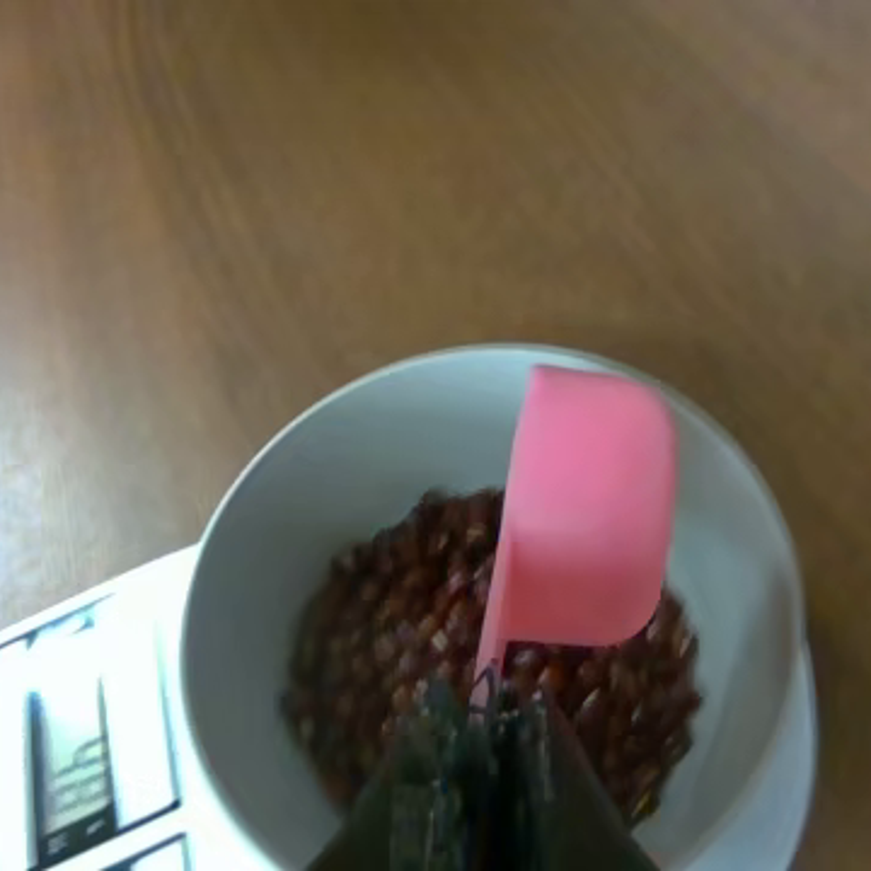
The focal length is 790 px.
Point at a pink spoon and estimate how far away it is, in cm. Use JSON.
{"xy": [593, 448], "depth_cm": 11.9}
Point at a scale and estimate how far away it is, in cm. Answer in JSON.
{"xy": [83, 787], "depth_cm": 20.2}
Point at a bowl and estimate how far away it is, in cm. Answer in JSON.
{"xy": [405, 434], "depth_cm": 19.3}
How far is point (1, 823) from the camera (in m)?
0.20
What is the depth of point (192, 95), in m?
0.42
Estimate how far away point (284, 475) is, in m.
0.18
